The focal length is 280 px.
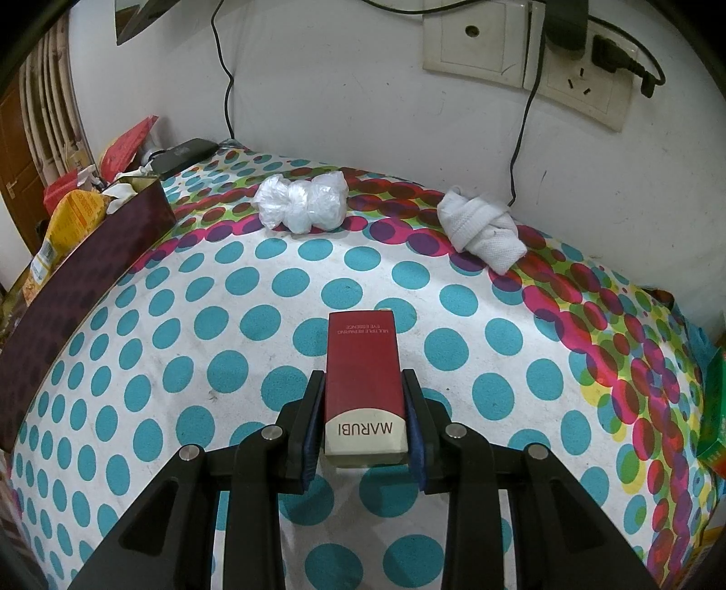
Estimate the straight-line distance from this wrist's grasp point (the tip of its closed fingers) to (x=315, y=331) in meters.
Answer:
0.04

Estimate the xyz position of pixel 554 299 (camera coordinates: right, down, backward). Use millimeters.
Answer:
(129, -6, -155)

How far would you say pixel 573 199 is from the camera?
171 mm

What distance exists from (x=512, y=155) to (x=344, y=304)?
0.18m

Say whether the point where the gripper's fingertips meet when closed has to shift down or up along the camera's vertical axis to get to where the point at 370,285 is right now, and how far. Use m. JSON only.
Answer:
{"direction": "up", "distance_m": 0.050}

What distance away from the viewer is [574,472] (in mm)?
88

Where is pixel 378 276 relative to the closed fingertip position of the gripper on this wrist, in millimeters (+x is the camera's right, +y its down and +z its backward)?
(9, -56, -41)

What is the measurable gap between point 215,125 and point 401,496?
0.52 metres

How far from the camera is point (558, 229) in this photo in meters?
0.20

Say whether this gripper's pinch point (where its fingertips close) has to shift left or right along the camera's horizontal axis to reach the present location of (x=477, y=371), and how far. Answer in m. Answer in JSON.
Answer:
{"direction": "right", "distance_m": 0.056}

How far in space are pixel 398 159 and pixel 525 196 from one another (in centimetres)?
12.7

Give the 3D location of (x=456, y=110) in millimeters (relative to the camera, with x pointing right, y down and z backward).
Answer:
(78, -164, -180)

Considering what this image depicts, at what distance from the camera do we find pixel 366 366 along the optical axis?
0.341ft

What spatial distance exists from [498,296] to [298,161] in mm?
271

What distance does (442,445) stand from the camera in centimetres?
7.4

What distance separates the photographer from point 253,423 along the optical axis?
114 millimetres

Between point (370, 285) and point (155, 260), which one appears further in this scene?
point (155, 260)

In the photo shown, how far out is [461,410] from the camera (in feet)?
0.38

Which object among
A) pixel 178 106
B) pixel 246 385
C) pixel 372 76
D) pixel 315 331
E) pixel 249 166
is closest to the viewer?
pixel 246 385

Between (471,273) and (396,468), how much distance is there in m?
0.13

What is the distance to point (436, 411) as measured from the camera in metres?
0.09

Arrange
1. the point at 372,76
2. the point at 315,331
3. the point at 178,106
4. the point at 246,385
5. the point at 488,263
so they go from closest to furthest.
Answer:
the point at 246,385
the point at 315,331
the point at 488,263
the point at 372,76
the point at 178,106

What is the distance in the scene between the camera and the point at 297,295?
0.16 m

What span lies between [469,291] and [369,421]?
10.7 centimetres

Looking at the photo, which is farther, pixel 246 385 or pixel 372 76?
pixel 372 76

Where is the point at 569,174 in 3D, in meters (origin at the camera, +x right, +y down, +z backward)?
(0.167, -0.108, -0.159)
